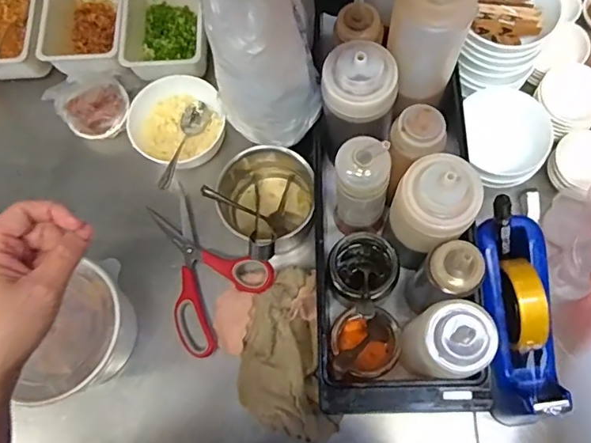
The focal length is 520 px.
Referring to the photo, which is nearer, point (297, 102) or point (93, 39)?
point (297, 102)

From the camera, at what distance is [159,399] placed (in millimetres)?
545

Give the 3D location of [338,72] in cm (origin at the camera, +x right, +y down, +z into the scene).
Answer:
(3.7, -12.7, 44.0)

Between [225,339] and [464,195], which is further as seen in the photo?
[225,339]

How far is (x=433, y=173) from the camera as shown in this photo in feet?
1.304

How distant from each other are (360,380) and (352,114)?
0.233m

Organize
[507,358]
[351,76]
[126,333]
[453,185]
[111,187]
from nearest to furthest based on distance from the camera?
[453,185] < [351,76] < [507,358] < [126,333] < [111,187]

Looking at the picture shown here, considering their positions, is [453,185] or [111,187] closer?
[453,185]

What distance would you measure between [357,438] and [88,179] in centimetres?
41.8

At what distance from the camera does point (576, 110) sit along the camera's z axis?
1.855 ft

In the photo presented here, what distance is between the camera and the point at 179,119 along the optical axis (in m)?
0.606

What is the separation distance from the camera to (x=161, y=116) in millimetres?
605

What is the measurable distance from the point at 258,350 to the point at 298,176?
0.192m

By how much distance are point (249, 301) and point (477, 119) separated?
1.045ft

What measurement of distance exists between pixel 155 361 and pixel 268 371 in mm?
123

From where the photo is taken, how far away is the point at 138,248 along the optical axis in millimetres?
587

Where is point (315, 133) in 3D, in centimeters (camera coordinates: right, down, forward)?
(2.0, -8.8, 51.5)

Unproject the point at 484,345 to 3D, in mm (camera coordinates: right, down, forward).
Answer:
(138, 90, 369)

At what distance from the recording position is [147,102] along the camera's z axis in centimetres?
59.6

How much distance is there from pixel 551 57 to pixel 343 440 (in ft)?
1.635

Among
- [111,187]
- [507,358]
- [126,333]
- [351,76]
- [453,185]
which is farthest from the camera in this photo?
[111,187]

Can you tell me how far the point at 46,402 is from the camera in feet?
1.537

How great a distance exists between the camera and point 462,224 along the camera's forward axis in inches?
16.11
